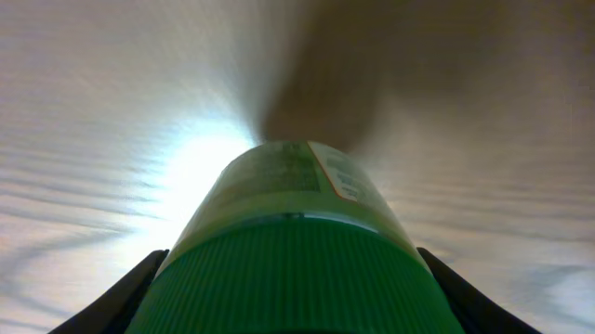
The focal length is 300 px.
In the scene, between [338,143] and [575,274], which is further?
[575,274]

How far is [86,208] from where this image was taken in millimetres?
175

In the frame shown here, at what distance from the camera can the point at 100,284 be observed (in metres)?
0.19

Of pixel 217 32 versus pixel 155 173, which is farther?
pixel 155 173

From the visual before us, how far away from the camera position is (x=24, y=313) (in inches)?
7.80

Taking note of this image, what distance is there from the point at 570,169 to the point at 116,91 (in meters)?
0.25

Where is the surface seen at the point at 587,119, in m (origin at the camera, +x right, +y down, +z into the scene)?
(0.151, -0.024, 0.155)

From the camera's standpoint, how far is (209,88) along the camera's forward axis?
15.3 centimetres

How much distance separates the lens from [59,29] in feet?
0.48

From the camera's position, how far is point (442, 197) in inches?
6.66

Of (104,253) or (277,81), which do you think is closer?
(277,81)

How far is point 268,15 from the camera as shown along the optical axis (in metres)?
0.14

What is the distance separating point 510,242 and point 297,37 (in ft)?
0.56

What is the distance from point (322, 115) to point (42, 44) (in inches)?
5.65

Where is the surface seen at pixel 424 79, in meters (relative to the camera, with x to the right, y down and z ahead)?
(0.065, -0.043, 0.150)

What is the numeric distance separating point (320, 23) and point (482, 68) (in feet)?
0.27

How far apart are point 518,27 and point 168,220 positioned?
0.682 ft

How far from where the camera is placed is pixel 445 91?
15.2cm

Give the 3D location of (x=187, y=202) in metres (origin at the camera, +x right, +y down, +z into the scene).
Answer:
(-0.061, 0.021, 0.172)

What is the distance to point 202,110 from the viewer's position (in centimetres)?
15.7

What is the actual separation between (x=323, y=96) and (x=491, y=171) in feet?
0.33
